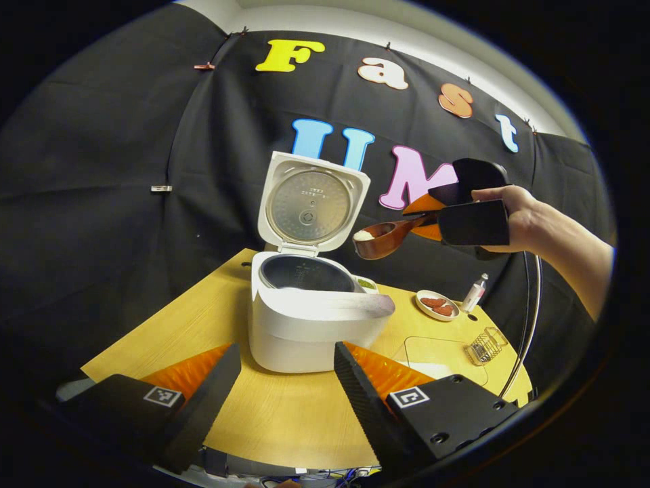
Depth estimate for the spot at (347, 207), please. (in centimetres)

The camera is 52.7 centimetres from the spot at (347, 207).

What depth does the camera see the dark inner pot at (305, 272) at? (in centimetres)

54.7 centimetres, roughly.

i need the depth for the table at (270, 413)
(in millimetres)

About 222 millimetres from the camera.

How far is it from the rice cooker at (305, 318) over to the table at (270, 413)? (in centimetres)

My estimate is 18.9 centimetres.

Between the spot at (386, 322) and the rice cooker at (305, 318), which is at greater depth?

The spot at (386, 322).

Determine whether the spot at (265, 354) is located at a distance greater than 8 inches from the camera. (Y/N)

Y

